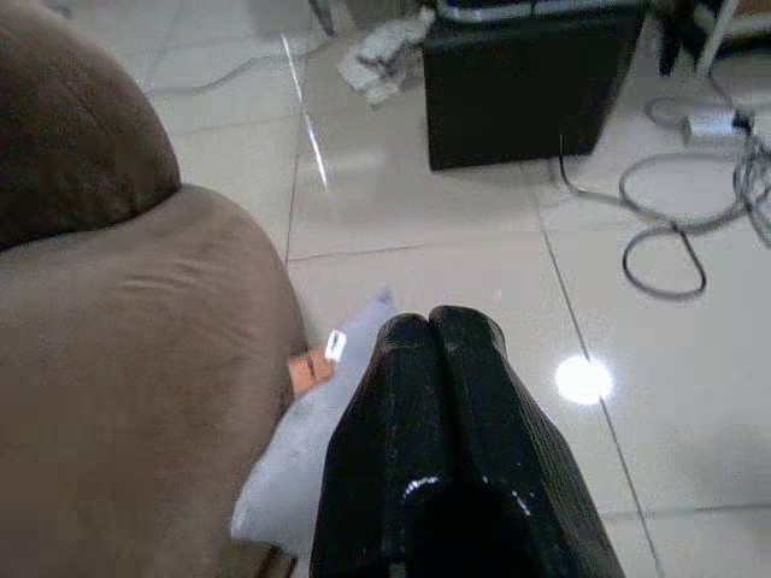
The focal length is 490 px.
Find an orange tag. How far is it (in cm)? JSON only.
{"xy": [311, 370], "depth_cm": 49.3}
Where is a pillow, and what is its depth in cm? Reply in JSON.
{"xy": [277, 506], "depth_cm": 41.4}
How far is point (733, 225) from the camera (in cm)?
96.7
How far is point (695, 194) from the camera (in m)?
1.02
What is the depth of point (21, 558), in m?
0.39
